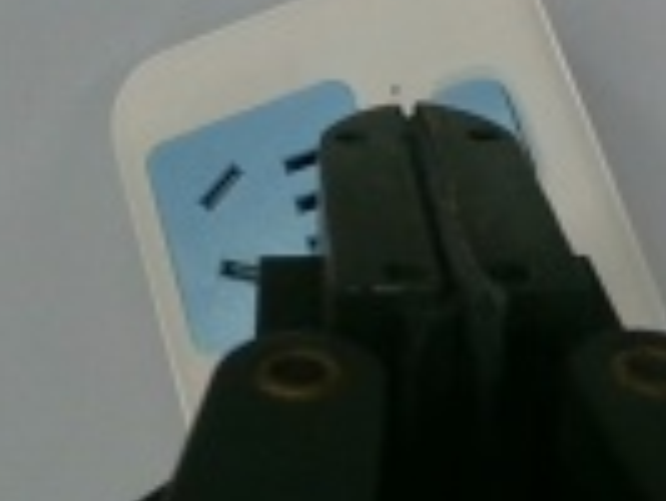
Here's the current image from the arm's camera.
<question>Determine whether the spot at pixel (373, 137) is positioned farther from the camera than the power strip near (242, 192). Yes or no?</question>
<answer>no</answer>
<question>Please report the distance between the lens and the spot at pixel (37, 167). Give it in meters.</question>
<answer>About 0.209m.</answer>
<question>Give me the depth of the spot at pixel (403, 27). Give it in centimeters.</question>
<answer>It's roughly 16.5cm from the lens.</answer>
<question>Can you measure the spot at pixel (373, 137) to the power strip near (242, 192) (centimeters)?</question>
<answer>Best guess: 4.8cm.</answer>
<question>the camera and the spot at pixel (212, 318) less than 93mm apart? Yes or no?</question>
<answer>no</answer>
